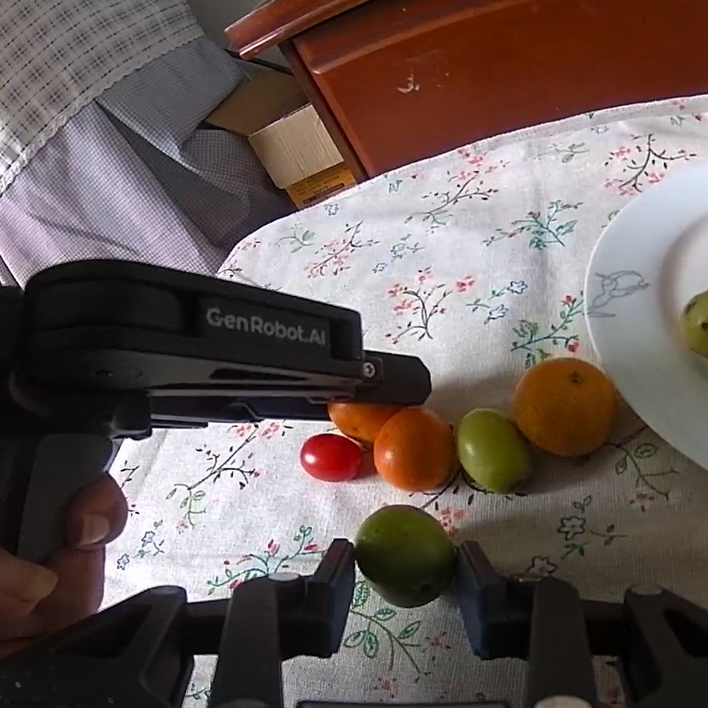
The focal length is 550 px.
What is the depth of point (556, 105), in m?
0.307
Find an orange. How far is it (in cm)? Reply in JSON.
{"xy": [565, 403], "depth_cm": 16.6}
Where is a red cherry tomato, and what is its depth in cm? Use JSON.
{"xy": [326, 456], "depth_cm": 21.5}
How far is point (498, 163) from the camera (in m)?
0.328
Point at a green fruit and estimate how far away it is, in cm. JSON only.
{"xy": [407, 555], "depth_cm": 13.8}
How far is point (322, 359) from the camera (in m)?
0.136
